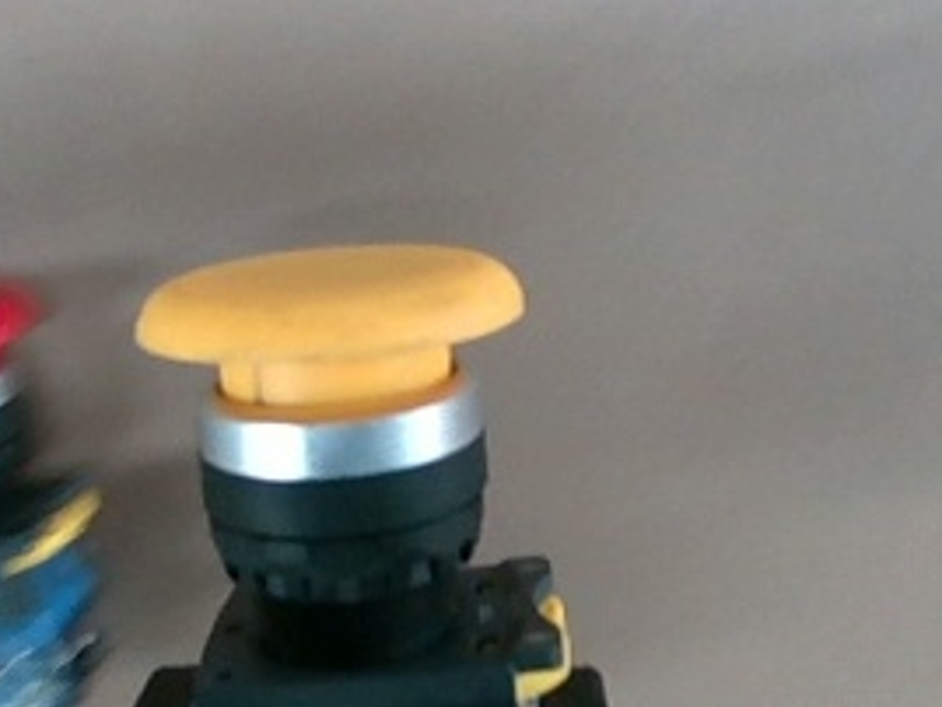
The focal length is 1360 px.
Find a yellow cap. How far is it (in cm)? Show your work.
Pixel: (351, 327)
Edges: (138, 330), (495, 330)
Span in pixels = 495 - 138 = 357 px
Physical span ≈ 3.7 cm
Depth = focal length × physical span / span in pixels = 1360 × 3.7 / 357 = 14.1 cm
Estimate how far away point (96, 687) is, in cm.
25.9
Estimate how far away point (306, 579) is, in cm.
13.9
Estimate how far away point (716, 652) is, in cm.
25.5
